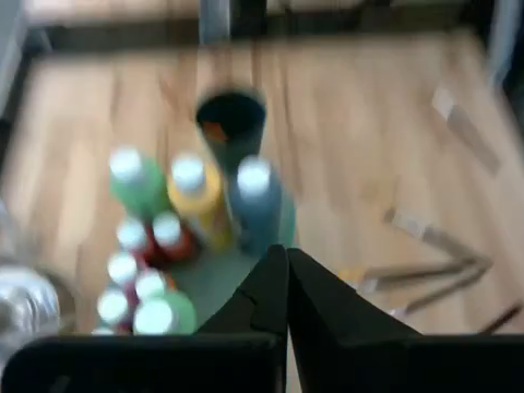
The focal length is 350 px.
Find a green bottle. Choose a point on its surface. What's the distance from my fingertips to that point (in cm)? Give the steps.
Where the fingertips would meet: pixel (285, 261), depth ≈ 11.0 cm
Green bottle: pixel (137, 178), depth ≈ 30.9 cm
Forward = object depth - fingertip depth = 30.9 - 11.0 = 19.9 cm
Right of the fingertips ≈ -11.2 cm
Down from the fingertips ≈ -3.8 cm
Distance = √(forward² + right² + down²) = √(19.9² + (-11.2)² + (-3.8)²) = 23.1 cm
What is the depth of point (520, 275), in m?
0.413
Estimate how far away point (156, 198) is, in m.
0.329
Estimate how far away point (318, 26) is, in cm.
57.5
